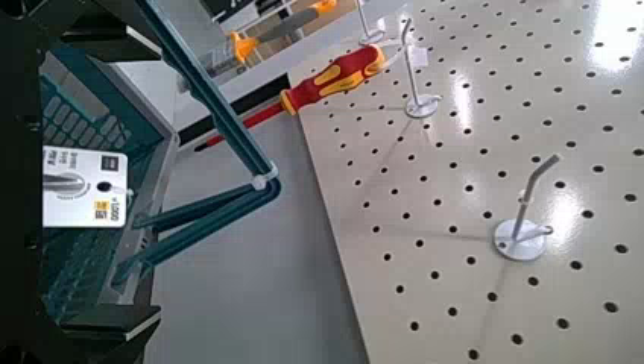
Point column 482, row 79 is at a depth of 34.1 cm.
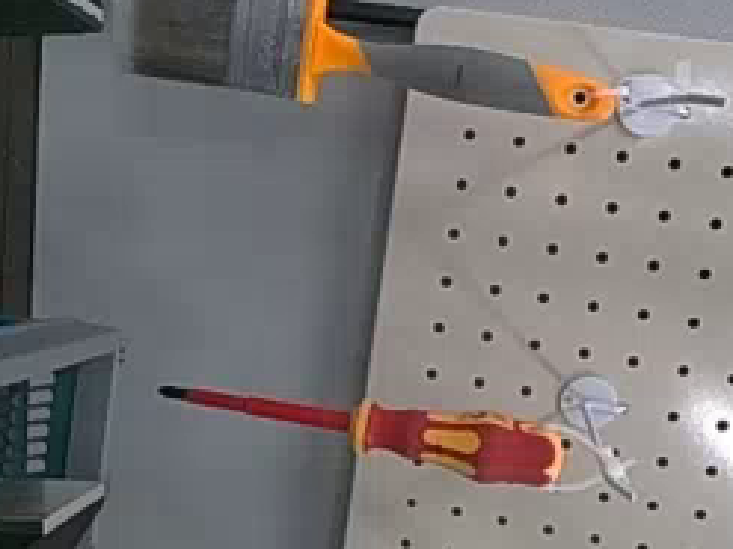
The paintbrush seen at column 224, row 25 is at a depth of 29.4 cm.
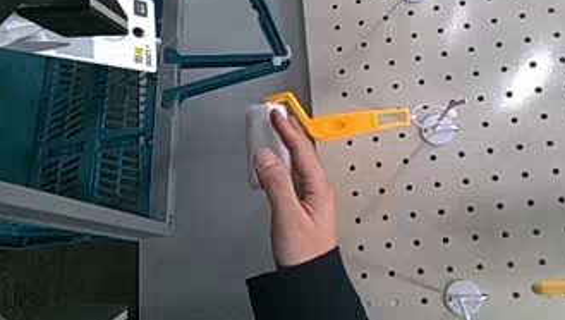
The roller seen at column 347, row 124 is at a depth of 33.9 cm.
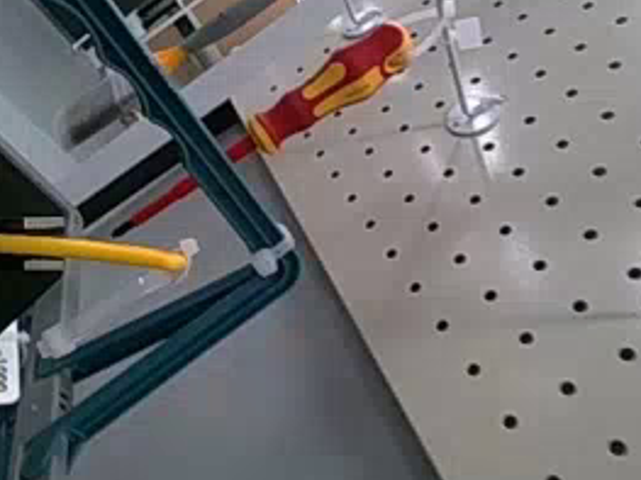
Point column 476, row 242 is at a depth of 30.0 cm.
